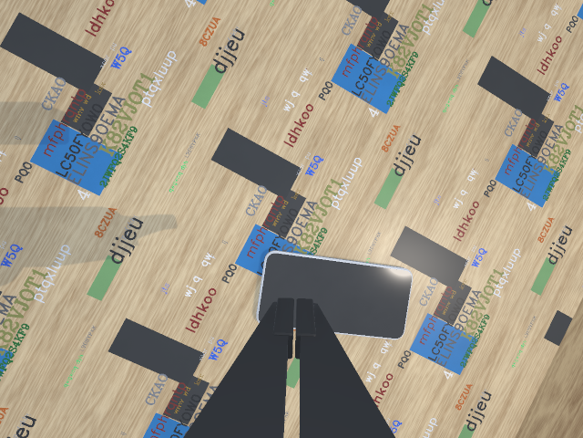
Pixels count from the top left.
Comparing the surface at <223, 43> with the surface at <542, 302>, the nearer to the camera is the surface at <223, 43>.
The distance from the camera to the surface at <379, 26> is 26.9 cm.
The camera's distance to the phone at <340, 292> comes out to 26.2 cm.
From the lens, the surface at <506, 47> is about 28.4 cm away.
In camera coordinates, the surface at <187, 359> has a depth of 25.6 cm.
